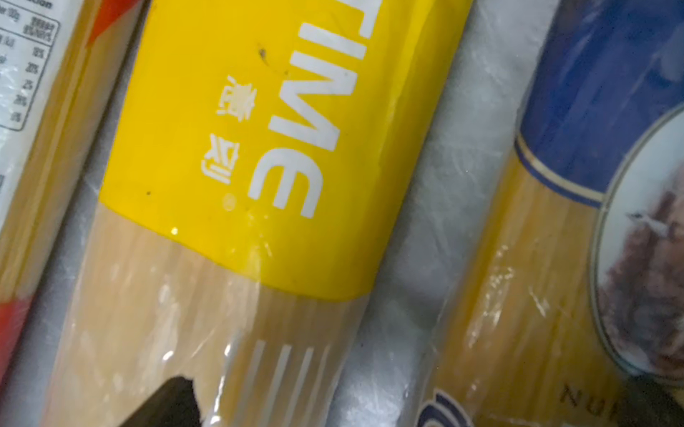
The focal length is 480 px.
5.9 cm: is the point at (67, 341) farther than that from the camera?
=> Yes.
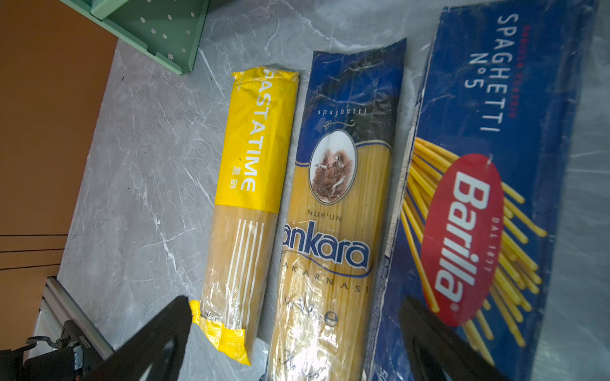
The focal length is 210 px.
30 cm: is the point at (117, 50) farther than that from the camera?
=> Yes.
